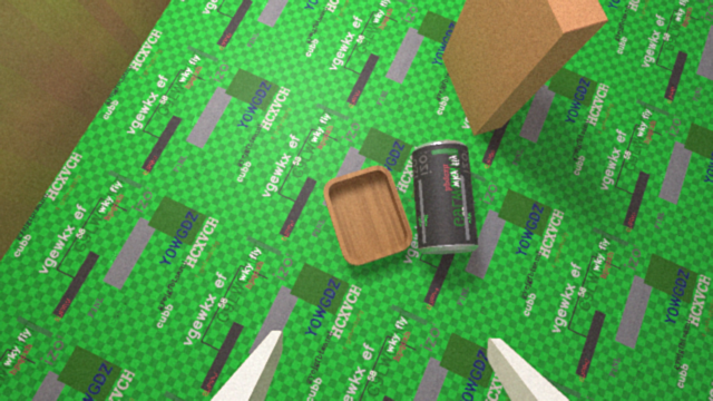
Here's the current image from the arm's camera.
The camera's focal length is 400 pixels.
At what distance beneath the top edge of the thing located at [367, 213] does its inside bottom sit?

2.1 cm

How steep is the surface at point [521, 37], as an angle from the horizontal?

90 deg

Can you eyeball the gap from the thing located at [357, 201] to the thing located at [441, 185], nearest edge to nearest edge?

0.5 cm

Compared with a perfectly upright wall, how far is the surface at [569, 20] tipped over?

90 deg

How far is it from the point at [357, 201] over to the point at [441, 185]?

10.8 cm

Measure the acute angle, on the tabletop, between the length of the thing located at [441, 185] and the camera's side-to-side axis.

88 deg

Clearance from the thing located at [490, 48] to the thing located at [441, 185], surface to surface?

3.8 cm

